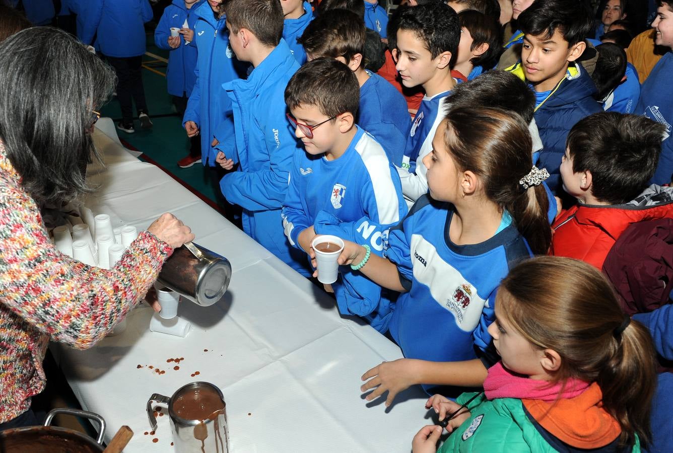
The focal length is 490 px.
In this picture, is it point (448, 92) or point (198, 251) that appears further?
point (448, 92)

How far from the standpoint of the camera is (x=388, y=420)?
1.53 metres

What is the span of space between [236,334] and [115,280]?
601mm

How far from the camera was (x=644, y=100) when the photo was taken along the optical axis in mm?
3270

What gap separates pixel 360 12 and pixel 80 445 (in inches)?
131

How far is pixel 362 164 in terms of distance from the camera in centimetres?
202

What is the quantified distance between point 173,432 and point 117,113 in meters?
6.27

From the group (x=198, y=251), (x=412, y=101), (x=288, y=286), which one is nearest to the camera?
(x=198, y=251)

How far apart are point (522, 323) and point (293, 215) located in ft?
4.30

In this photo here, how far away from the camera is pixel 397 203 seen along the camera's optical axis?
6.54 ft

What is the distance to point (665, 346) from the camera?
1.63 metres

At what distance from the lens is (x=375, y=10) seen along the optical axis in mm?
4805

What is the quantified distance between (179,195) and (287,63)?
0.94 metres

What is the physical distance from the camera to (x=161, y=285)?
1696 mm

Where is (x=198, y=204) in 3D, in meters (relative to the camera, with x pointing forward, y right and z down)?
(2.71, -0.75, -0.12)

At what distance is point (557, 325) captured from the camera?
1.16 meters

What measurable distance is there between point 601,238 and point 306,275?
145cm

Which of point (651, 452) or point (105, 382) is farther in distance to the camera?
point (105, 382)

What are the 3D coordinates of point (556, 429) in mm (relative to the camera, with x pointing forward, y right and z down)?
(1144, 508, 470)

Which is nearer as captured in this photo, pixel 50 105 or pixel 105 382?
pixel 50 105

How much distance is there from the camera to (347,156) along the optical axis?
2059mm

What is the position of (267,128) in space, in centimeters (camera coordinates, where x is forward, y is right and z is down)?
(261, -36, -52)

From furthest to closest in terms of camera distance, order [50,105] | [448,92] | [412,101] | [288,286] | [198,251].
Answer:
[412,101], [448,92], [288,286], [198,251], [50,105]
